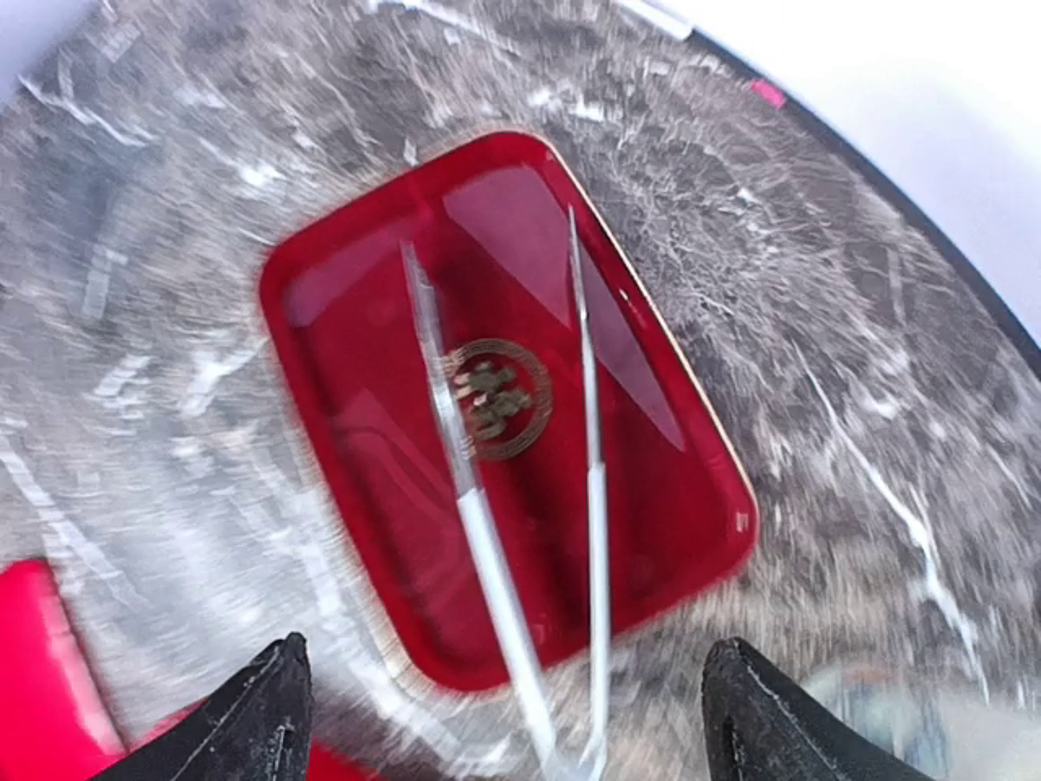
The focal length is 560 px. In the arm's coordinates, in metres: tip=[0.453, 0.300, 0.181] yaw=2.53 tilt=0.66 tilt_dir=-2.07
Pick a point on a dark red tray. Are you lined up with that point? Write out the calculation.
Dark red tray: pixel (482, 212)
Going straight down, the gripper lands at: (538, 579)
Gap right in the picture ~ -0.024 m
Gap up in the picture ~ 0.176 m
Picture right, in the arm's axes = (cos(yaw), sin(yaw)) = (cos(2.53), sin(2.53)) = (-0.819, 0.574)
Picture up, in the arm's axes = (-sin(yaw), cos(yaw)) = (-0.574, -0.819)
Move = gap right * picture right + gap up * picture up = -0.024 * (-0.819, 0.574) + 0.176 * (-0.574, -0.819) = (-0.081, -0.158) m
New position = tip + move = (0.453, 0.300) + (-0.081, -0.158) = (0.372, 0.142) m
Distance to move = sqrt((-0.081)**2 + (-0.158)**2) = 0.178 m
Lined up (within 0.02 m)? 0.178 >= 0.02, so no
